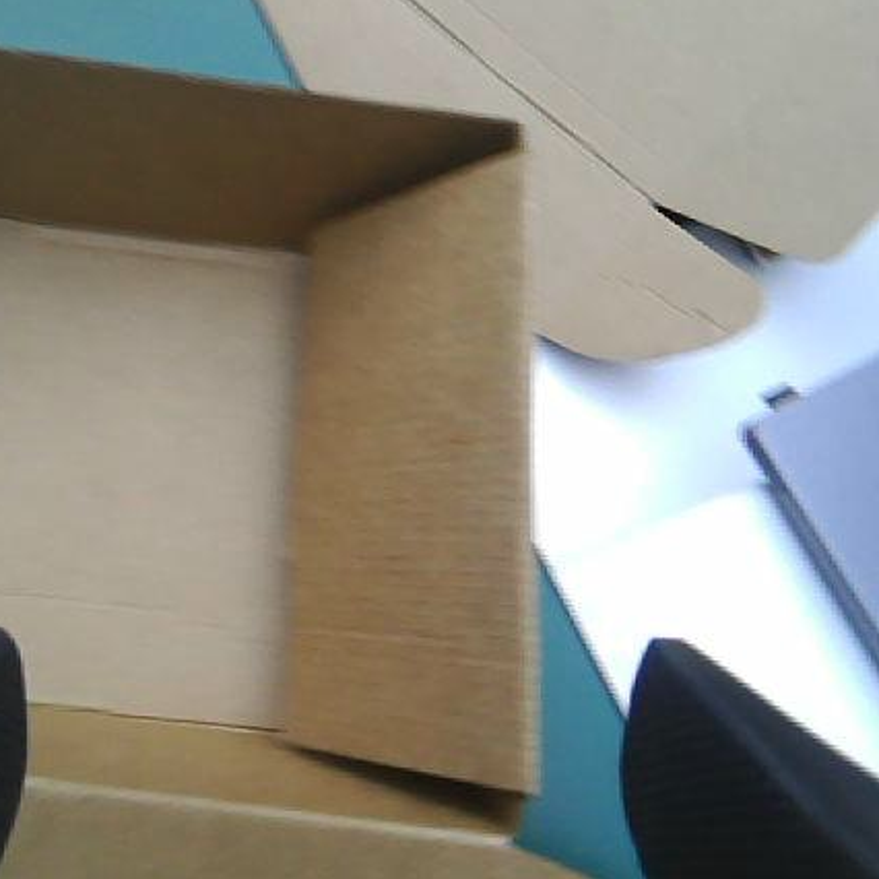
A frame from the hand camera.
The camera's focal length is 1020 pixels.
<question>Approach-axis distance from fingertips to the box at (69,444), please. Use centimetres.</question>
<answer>24.9 cm</answer>
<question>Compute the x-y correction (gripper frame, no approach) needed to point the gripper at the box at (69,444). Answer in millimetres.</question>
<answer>left 93 mm / down 63 mm</answer>
